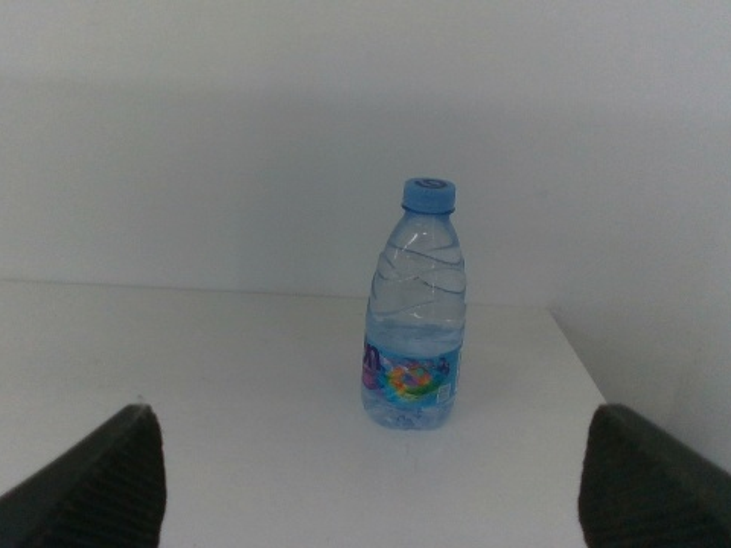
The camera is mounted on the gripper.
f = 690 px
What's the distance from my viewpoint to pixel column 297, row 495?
41.2 centimetres.
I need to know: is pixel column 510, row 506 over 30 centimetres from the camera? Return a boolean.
True
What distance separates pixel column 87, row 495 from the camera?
8.7 centimetres.
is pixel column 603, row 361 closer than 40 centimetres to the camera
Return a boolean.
False
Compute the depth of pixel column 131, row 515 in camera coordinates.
10.1 centimetres.
